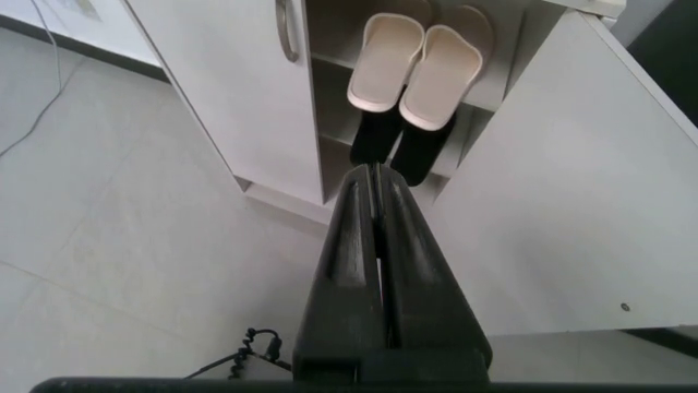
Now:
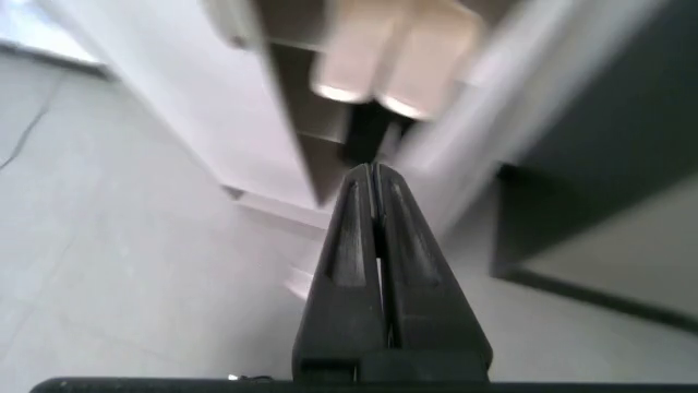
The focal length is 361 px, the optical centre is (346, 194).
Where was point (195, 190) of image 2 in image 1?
[205, 180]
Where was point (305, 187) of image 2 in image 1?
[318, 182]
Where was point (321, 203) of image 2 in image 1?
[325, 200]
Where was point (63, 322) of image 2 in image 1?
[70, 296]
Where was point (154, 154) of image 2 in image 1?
[167, 143]
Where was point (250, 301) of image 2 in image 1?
[251, 287]
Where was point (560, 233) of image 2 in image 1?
hidden
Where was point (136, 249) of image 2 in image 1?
[145, 231]
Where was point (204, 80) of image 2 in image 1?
[248, 82]
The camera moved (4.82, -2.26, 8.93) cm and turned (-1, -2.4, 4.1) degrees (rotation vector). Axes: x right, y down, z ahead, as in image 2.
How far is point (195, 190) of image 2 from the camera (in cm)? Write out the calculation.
Same point in image 1: (205, 180)
Lens distortion: small
Without the rotation = (205, 180) rotated by (1, 2.4, -4.1) degrees = (221, 183)
Disparity in x = 221 - 195 = 26 px
Pixels from centre = 221 - 346 = -125 px
Depth = (focal length · move right - pixels from centre · move ahead) / disparity = (361 · 4.82 - (-125) · 8.93) / 26 = (1740.02 - (-1116.25)) / 26 = 2856.27 / 26 = 109.9 cm
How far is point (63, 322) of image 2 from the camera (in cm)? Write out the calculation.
Same point in image 1: (70, 296)
Lens distortion: small
Without the rotation = (70, 296) rotated by (1, 2.4, -4.1) degrees = (102, 305)
Disparity in x = 102 - 63 = 39 px
Pixels from centre = 102 - 346 = -244 px
Depth = (focal length · move right - pixels from centre · move ahead) / disparity = (361 · 4.82 - (-244) · 8.93) / 39 = (1740.02 - (-2178.92)) / 39 = 3918.94 / 39 = 100.5 cm
